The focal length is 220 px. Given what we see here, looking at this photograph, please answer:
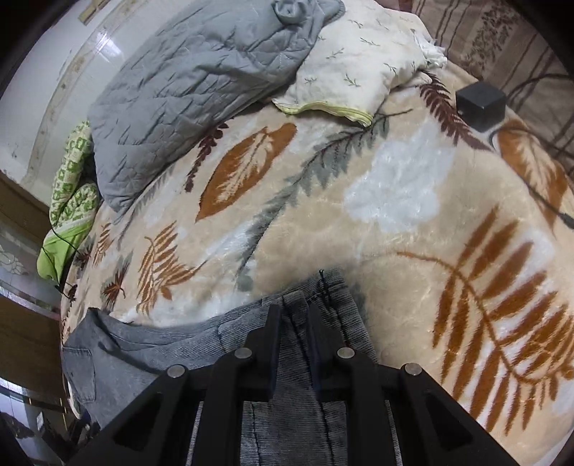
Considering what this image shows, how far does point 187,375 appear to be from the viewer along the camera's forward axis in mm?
65

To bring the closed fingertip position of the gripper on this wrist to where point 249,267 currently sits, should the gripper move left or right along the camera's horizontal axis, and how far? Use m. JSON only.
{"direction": "left", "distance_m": 0.037}

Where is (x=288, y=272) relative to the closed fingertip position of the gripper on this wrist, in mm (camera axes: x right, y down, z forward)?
(-3, -21, 42)

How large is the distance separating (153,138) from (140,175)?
0.328ft

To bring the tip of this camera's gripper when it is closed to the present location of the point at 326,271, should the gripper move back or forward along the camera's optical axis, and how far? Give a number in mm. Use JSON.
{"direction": "forward", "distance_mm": 24}

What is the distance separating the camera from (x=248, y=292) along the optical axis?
0.179 m

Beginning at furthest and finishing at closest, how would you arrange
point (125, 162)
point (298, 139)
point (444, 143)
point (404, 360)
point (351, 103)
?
point (125, 162)
point (298, 139)
point (351, 103)
point (444, 143)
point (404, 360)

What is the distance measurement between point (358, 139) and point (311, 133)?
64 mm

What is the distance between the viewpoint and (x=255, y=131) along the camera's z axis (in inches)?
11.34

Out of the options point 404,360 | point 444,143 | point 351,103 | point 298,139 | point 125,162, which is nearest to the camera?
point 404,360

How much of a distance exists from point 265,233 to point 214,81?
26.3 centimetres

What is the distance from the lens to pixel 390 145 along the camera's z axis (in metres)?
0.177

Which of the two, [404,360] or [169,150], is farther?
[169,150]

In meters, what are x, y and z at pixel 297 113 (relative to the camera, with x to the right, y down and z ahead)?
(0.008, -0.191, 0.259)

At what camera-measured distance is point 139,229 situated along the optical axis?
0.336m

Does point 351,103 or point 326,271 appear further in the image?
point 351,103

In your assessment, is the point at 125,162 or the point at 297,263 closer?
the point at 297,263

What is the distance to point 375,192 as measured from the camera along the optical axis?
0.543 feet

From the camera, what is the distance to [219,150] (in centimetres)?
30.7

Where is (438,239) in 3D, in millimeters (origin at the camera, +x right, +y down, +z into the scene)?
(101, -9, 125)

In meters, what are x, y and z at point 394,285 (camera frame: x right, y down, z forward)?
(0.068, 0.021, 0.132)

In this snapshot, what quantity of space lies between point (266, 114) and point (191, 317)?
30.7 centimetres

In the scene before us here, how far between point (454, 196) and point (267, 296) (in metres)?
0.160

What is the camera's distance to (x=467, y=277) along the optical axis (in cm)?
10.6

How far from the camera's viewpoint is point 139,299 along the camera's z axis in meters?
0.254

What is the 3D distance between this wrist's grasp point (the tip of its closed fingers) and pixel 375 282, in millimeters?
59

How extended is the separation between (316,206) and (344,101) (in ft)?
0.416
